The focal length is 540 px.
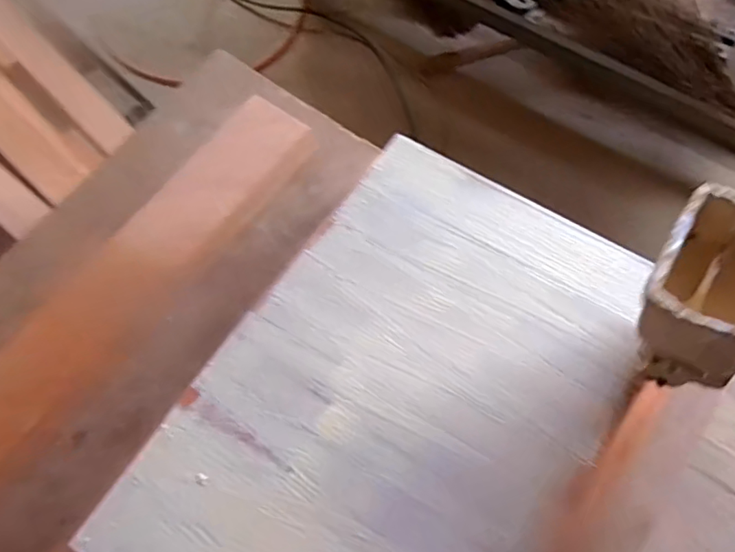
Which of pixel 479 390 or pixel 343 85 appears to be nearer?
pixel 479 390

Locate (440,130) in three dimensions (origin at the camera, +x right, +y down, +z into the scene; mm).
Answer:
(246, -460, 1787)

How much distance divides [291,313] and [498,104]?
54.02 inches

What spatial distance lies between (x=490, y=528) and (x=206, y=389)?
1.014ft

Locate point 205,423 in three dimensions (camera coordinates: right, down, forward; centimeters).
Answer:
(-15.5, 14.7, 54.9)

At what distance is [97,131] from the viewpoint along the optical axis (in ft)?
4.83

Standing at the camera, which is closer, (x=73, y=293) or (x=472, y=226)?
(x=472, y=226)

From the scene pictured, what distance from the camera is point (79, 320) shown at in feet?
2.23

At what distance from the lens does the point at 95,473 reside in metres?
0.65

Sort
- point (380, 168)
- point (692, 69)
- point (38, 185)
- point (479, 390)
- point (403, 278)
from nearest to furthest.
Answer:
1. point (479, 390)
2. point (403, 278)
3. point (380, 168)
4. point (38, 185)
5. point (692, 69)

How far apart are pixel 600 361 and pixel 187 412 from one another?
0.41m

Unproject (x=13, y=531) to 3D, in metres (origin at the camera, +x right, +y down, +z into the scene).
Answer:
(-0.382, 0.283, 0.630)

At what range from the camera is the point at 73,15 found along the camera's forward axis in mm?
1772

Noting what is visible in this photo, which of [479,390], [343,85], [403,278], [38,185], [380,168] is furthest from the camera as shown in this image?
[343,85]

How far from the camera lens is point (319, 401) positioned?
0.54 m

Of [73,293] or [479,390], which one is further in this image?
[73,293]

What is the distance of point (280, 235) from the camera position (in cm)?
73.8

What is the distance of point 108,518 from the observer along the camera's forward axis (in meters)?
0.52

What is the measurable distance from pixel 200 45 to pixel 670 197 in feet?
5.04

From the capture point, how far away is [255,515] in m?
0.50

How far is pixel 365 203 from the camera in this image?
630mm

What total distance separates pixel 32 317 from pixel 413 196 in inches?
17.84

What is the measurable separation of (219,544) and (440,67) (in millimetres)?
1527
